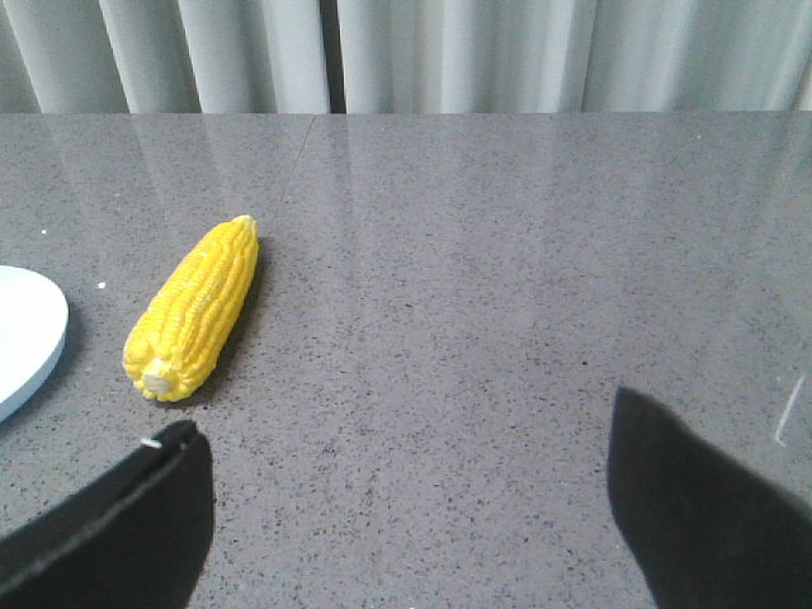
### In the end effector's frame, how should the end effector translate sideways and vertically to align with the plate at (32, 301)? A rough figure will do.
Shift 0.26 m left and 0.09 m down.

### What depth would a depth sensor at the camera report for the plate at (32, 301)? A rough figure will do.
Looks like 0.44 m.

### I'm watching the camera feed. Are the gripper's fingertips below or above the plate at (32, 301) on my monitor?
The gripper's fingertips appear below the plate at (32, 301) in the picture.

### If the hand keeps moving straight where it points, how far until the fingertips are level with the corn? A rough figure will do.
Looks like 0.22 m.

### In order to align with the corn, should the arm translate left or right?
Pretty sure it's left.

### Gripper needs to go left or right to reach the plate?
Easy: left.

